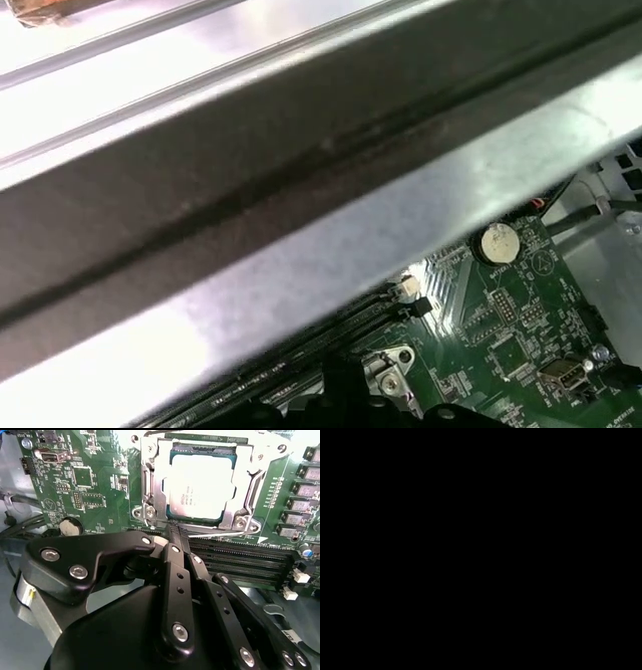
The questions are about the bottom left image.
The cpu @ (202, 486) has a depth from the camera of 14 cm.
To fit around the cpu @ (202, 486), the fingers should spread 5 cm.
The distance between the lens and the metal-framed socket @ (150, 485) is 15 cm.
